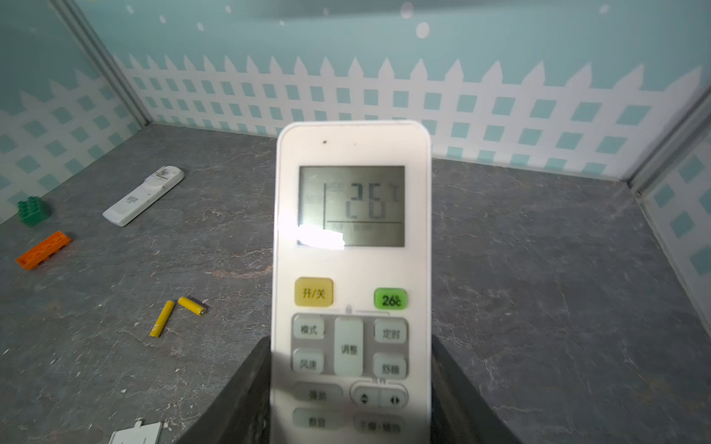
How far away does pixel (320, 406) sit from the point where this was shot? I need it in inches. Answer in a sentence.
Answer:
From the look of it, pixel (320, 406) is 3.1 in from the camera.
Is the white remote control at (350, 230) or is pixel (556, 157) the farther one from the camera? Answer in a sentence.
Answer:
Seen from the camera, of the white remote control at (350, 230) and pixel (556, 157) the further one is pixel (556, 157).
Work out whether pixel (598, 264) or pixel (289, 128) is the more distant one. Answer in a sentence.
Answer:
Looking at pixel (598, 264) and pixel (289, 128), the one further back is pixel (598, 264).
